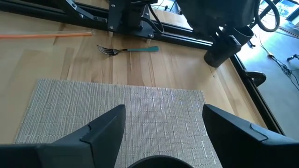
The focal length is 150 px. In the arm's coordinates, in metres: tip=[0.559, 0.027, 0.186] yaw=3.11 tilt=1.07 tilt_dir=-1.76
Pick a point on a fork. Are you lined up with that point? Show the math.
Fork: pixel (126, 49)
Spot straight below the gripper: (127, 165)
Error right in the picture ≈ -0.034 m
Error up in the picture ≈ 0.266 m
Picture right, in the arm's axes = (cos(yaw), sin(yaw)) = (cos(3.11), sin(3.11)) = (-1.000, 0.032)
Picture up, in the arm's axes = (-sin(yaw), cos(yaw)) = (-0.032, -1.000)
Move = error right × picture right + error up × picture up = -0.034 × (-1.000, 0.032) + 0.266 × (-0.032, -1.000) = (0.025, -0.267) m
Goal = tip + move = (0.559, 0.027) + (0.025, -0.267) = (0.584, -0.240) m
Length of the move = √(0.025² + (-0.267)²) = 0.268 m
Lined up (within 0.02 m)? 0.268 ≥ 0.02, so no
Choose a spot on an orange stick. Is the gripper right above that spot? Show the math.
Orange stick: pixel (46, 36)
Spot straight below the gripper: (127, 165)
Error right in the picture ≈ -0.214 m
Error up in the picture ≈ 0.244 m
Picture right, in the arm's axes = (cos(yaw), sin(yaw)) = (cos(3.11), sin(3.11)) = (-1.000, 0.032)
Picture up, in the arm's axes = (-sin(yaw), cos(yaw)) = (-0.032, -1.000)
Move = error right × picture right + error up × picture up = -0.214 × (-1.000, 0.032) + 0.244 × (-0.032, -1.000) = (0.206, -0.251) m
Goal = tip + move = (0.559, 0.027) + (0.206, -0.251) = (0.765, -0.224) m
Length of the move = √(0.206² + (-0.251)²) = 0.325 m
Lined up (within 0.02 m)? 0.325 ≥ 0.02, so no
